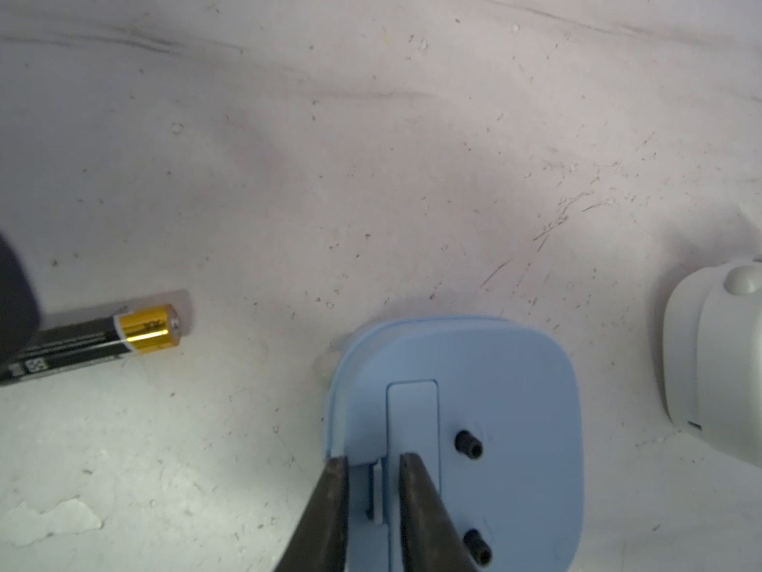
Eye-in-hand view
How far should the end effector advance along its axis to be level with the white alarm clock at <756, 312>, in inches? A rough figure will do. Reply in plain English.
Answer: In the gripper's forward direction, the gap from the tips to the white alarm clock at <756, 312> measures 2 in.
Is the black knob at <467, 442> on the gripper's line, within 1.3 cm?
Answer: no
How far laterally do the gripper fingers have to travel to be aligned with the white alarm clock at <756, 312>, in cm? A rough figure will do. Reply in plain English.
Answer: I need to move sideways to line up with the white alarm clock at <756, 312>, and the move is 16 cm to the right.
